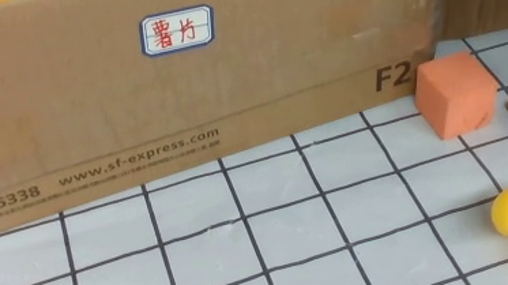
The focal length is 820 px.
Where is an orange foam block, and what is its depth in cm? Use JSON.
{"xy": [455, 96], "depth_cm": 49.9}
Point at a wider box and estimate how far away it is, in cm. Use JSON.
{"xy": [29, 107], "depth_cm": 40.2}
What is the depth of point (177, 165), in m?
0.490
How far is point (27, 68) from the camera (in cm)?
38.6
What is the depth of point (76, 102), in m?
0.415
